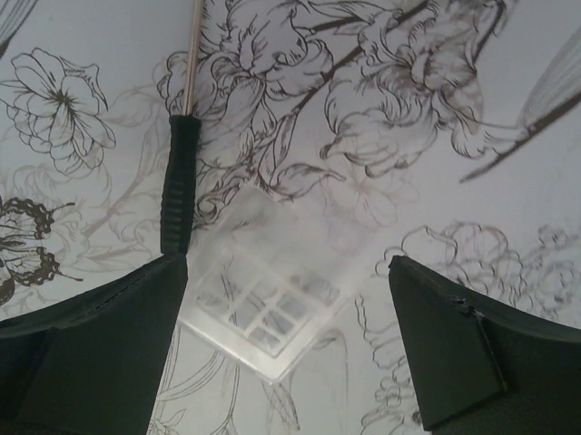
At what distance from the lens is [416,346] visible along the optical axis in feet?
0.394

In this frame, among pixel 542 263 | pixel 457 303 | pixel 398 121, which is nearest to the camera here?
pixel 457 303

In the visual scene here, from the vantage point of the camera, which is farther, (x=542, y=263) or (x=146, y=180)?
(x=542, y=263)

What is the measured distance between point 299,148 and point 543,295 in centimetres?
17.7

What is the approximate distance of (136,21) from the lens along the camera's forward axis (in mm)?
174

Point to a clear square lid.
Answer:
(271, 307)

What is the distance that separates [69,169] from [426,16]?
0.669ft

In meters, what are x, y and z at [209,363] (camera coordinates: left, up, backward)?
(0.053, -0.090, -0.222)

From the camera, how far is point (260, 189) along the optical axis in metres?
0.198

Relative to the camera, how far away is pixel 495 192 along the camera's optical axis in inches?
8.00

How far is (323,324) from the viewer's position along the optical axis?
0.219m

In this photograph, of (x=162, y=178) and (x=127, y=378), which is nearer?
(x=127, y=378)

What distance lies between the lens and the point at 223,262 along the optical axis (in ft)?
0.678

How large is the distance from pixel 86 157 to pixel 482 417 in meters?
0.204

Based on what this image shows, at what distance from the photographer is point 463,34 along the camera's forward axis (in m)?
0.183

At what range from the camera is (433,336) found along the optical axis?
4.15 inches

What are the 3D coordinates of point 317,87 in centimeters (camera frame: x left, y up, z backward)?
(-1.2, 6.9, -18.5)

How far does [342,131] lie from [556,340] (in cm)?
14.7
